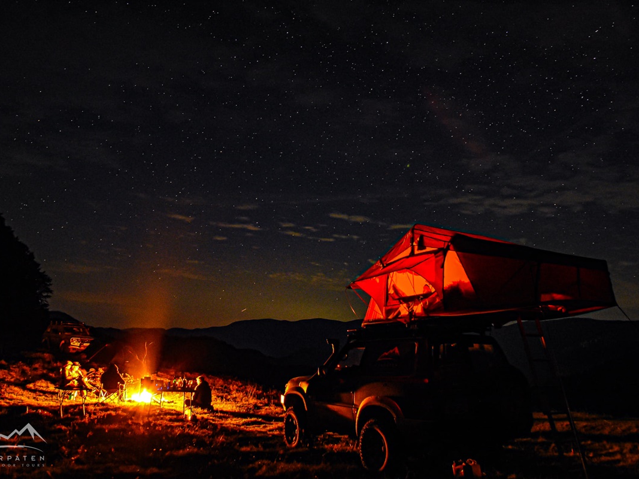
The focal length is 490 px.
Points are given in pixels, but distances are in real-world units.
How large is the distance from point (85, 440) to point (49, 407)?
4579 millimetres

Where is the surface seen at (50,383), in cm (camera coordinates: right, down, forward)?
(-964, 518, 1764)

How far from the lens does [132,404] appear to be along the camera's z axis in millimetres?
14388

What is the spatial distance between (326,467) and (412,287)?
14.9 ft

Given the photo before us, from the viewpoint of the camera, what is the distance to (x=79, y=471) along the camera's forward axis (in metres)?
6.71

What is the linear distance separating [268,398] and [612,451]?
41.2 ft

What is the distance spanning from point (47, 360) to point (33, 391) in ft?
25.0

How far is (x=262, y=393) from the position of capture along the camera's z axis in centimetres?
2031

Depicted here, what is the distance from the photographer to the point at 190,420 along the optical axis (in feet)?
38.2

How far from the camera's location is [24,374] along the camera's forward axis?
18546mm

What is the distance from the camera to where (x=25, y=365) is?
20.1 m

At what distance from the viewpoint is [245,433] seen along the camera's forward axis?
10478 millimetres

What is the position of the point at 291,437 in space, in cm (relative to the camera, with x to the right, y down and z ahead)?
(-50, 355, 878)

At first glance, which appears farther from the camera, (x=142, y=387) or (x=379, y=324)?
(x=142, y=387)

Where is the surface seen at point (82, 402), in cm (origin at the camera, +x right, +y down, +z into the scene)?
(-615, 426, 1279)

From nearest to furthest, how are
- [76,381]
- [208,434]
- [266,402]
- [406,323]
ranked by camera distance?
[406,323] → [208,434] → [76,381] → [266,402]

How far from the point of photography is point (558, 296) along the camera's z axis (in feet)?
29.5

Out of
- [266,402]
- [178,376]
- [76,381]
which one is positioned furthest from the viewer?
[178,376]

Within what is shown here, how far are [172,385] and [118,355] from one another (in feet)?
24.2

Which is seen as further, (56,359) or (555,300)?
(56,359)

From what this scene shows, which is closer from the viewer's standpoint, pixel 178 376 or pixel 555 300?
pixel 555 300

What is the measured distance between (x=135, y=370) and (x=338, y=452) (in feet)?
50.4

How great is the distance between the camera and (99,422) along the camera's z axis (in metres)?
10.5
